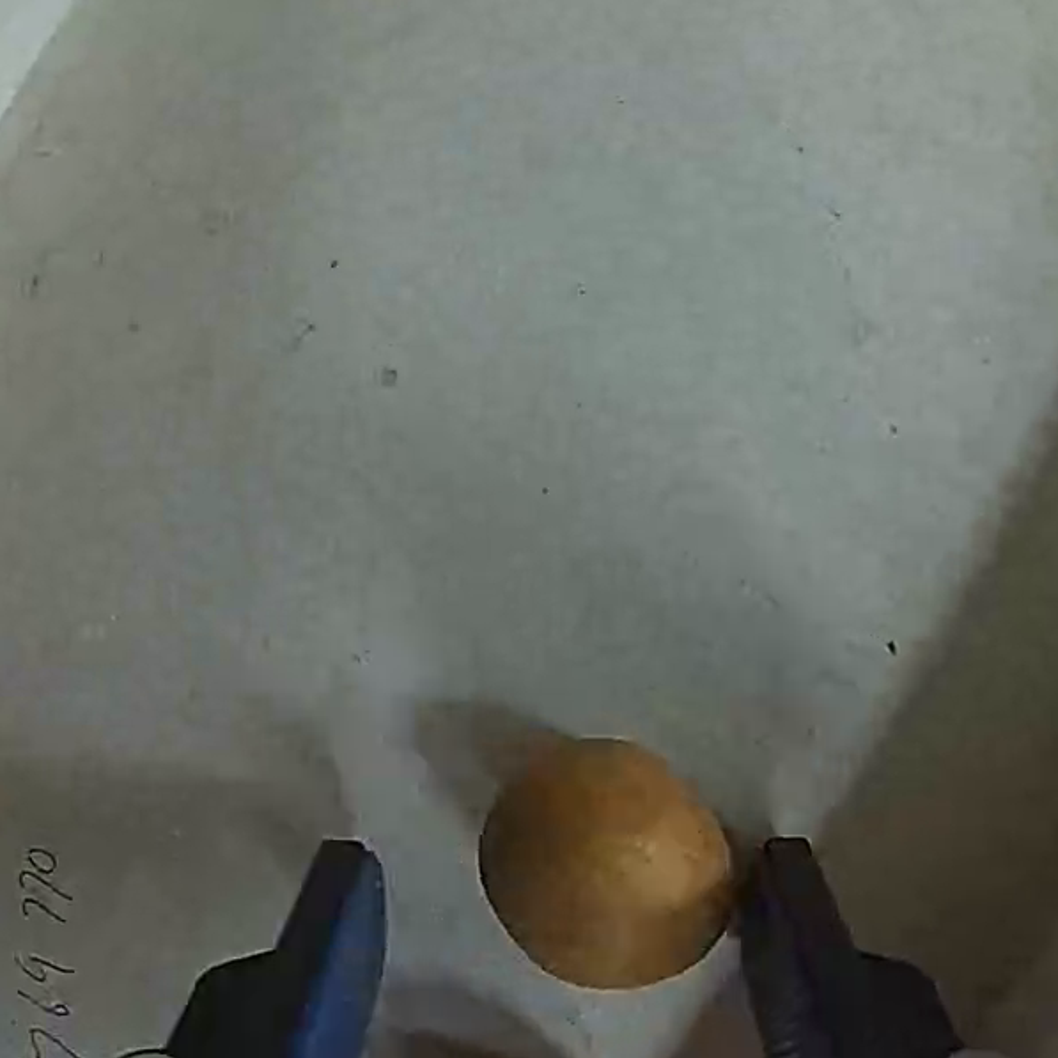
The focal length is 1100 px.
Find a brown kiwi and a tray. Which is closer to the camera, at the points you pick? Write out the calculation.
Brown kiwi: pixel (606, 886), depth: about 10.9 cm
Tray: pixel (585, 185), depth: about 13.5 cm
Depths: 10.9 < 13.5
Closer: brown kiwi
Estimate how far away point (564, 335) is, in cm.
13.5
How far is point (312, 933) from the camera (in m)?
0.103
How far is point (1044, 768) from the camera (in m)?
0.121
